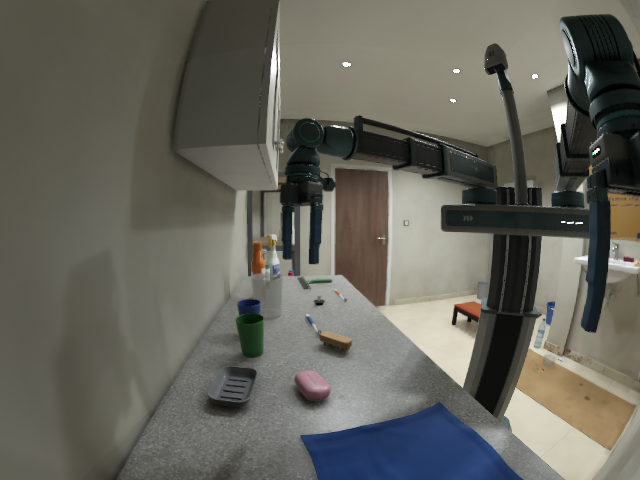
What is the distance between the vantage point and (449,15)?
40.79 inches

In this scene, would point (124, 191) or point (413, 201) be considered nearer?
point (124, 191)

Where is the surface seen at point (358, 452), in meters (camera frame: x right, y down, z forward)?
(0.058, 0.320, 0.276)

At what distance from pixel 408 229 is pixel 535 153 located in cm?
242.0

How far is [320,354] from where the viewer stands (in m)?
0.605

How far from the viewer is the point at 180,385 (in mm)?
414

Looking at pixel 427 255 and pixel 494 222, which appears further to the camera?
pixel 427 255

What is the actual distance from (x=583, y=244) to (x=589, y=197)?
8.303 feet

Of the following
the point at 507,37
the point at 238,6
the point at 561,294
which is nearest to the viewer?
the point at 238,6

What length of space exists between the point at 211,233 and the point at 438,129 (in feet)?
12.061

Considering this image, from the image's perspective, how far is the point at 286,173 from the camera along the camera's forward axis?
467 mm

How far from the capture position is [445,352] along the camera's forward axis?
81.38 inches

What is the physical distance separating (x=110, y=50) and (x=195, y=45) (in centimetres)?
35.1

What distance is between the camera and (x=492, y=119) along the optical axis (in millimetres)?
2538

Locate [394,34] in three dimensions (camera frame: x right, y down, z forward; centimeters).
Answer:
(56.2, -155.2, 137.4)

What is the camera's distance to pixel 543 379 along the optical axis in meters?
1.243

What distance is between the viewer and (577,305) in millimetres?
1394

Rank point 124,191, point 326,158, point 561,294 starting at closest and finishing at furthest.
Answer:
point 124,191, point 561,294, point 326,158

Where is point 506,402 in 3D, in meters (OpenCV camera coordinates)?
(0.864, 0.753, 0.749)

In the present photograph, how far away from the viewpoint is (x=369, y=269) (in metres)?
3.495

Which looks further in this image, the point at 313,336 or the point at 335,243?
the point at 335,243

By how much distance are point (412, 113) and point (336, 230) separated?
190.4 centimetres

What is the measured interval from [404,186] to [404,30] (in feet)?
7.808
